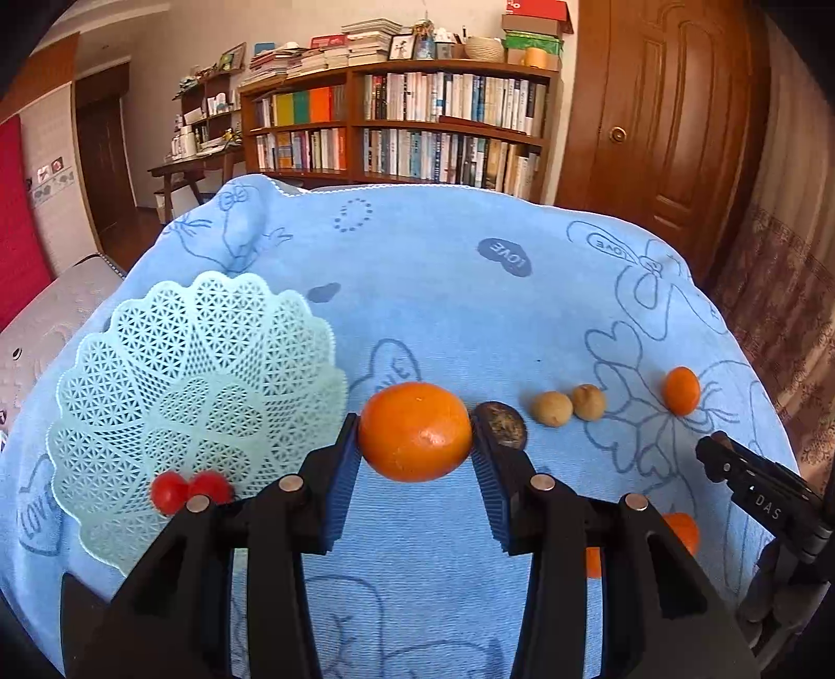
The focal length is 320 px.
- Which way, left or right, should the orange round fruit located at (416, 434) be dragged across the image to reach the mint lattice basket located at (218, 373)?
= left
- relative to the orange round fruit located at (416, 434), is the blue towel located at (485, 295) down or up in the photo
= up
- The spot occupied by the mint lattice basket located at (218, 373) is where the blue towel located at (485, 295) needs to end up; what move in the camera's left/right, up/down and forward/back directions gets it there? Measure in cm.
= 21.8 left, then 6.9 down, then 9.0 back
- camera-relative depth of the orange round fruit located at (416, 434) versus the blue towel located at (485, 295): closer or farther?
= closer
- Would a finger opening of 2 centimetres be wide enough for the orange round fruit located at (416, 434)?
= Nope
